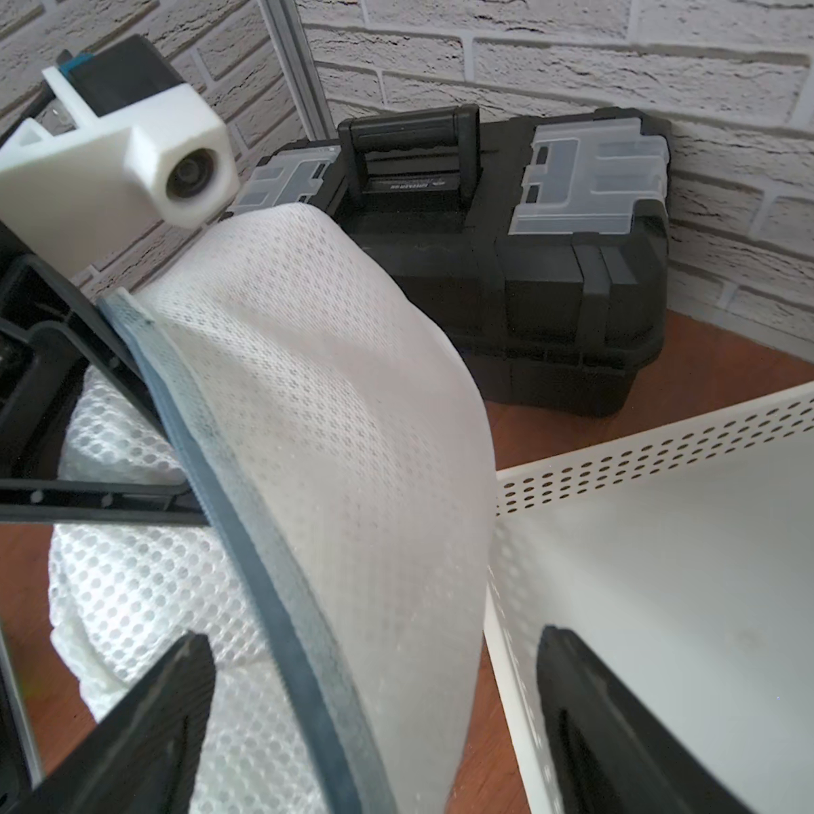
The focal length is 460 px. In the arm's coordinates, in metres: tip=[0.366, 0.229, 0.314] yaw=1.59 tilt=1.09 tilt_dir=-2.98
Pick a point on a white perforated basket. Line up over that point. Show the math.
White perforated basket: pixel (791, 555)
Spot straight below the gripper: (484, 719)
Offset right in the image ≈ 0.232 m
Offset up in the image ≈ 0.094 m
Image right, in the arm's axes = (cos(yaw), sin(yaw)) = (cos(1.59), sin(1.59)) = (-0.019, 1.000)
Image up, in the arm's axes = (-sin(yaw), cos(yaw)) = (-1.000, -0.019)
Move = offset right × image right + offset up × image up = 0.232 × (-0.019, 1.000) + 0.094 × (-1.000, -0.019) = (-0.098, 0.230) m
Target = tip + move = (0.366, 0.229) + (-0.098, 0.230) = (0.268, 0.459) m
Length of the move = √((-0.098)² + 0.230²) = 0.250 m
Already lined up (within 0.02 m)? 0.250 ≥ 0.02, so no
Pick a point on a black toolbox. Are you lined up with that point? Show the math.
Black toolbox: pixel (511, 218)
Spot straight below the gripper: (484, 719)
Offset right in the image ≈ 0.068 m
Offset up in the image ≈ 0.292 m
Image right, in the arm's axes = (cos(yaw), sin(yaw)) = (cos(1.59), sin(1.59)) = (-0.019, 1.000)
Image up, in the arm's axes = (-sin(yaw), cos(yaw)) = (-1.000, -0.019)
Move = offset right × image right + offset up × image up = 0.068 × (-0.019, 1.000) + 0.292 × (-1.000, -0.019) = (-0.293, 0.062) m
Target = tip + move = (0.366, 0.229) + (-0.293, 0.062) = (0.073, 0.291) m
Length of the move = √((-0.293)² + 0.062²) = 0.299 m
Lined up (within 0.02 m)? 0.299 ≥ 0.02, so no
